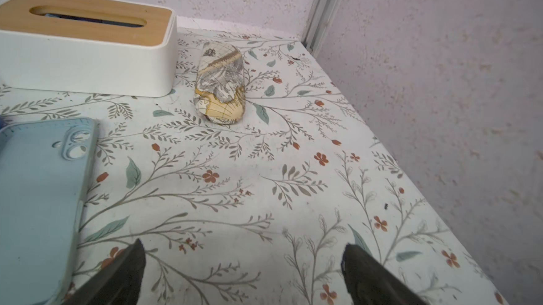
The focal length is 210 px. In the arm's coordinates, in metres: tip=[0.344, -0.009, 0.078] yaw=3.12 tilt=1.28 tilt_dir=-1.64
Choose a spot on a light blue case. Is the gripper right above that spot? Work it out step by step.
Light blue case: at (15, 215)
Spot straight below the gripper: (231, 295)
Gap right in the image ~ -0.160 m
Gap up in the image ~ 0.039 m
Image right, in the arm's axes = (cos(yaw), sin(yaw)) = (cos(3.12), sin(3.12)) = (-1.000, 0.022)
Image up, in the arm's axes = (-sin(yaw), cos(yaw)) = (-0.022, -1.000)
Move = gap right * image right + gap up * image up = -0.160 * (-1.000, 0.022) + 0.039 * (-0.022, -1.000) = (0.159, -0.043) m
New position = tip + move = (0.344, -0.009) + (0.159, -0.043) = (0.503, -0.052) m
Distance to move = sqrt(0.159**2 + (-0.043)**2) = 0.165 m
Lined up (within 0.02 m)? 0.165 >= 0.02, so no
